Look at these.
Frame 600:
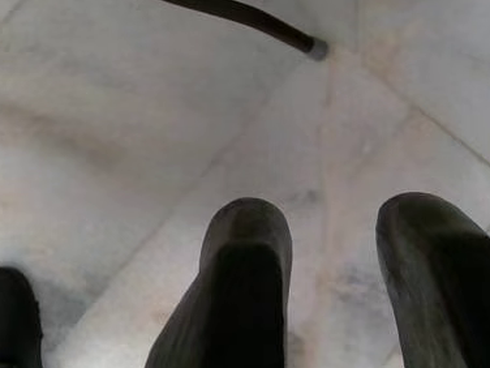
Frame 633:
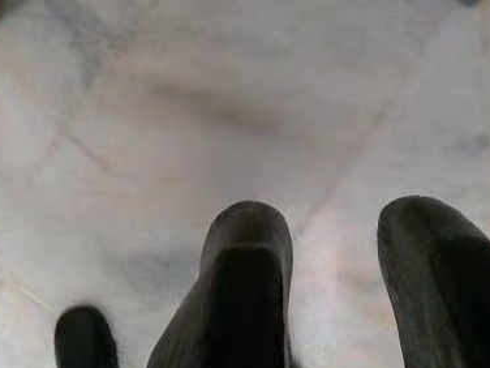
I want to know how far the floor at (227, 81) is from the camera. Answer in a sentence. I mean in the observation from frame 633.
It's 65.7 cm away.

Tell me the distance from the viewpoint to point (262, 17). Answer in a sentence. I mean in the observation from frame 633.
It's roughly 66.3 cm from the lens.

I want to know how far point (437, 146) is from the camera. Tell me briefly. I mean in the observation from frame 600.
65.6 cm or so.

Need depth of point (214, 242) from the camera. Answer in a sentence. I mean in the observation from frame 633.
I'd estimate 8.5 cm.

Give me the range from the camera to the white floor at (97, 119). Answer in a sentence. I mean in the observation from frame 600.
It's about 65.2 cm away.

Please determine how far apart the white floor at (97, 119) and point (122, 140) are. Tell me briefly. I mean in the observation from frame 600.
About 4.2 cm.

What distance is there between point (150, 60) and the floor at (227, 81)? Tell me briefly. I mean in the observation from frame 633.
Around 10.2 cm.

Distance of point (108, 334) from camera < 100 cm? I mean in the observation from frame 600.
Yep

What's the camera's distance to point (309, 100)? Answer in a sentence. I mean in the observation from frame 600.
I'd say 65.9 cm.

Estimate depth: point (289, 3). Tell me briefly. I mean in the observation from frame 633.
Close to 66.3 cm.

